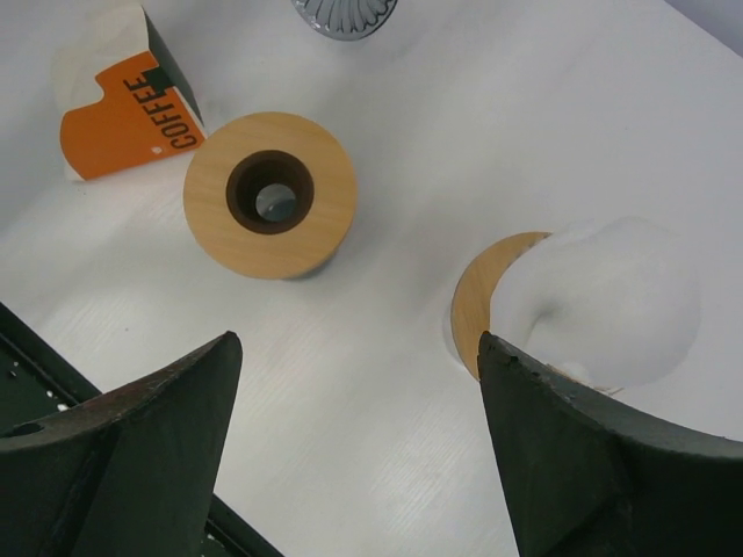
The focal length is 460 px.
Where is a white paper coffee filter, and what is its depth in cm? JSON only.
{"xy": [604, 302], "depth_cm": 22.5}
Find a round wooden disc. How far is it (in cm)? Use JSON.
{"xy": [476, 306], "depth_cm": 30.7}
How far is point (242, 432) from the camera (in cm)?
42.7
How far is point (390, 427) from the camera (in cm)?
43.2
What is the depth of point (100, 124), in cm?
38.7
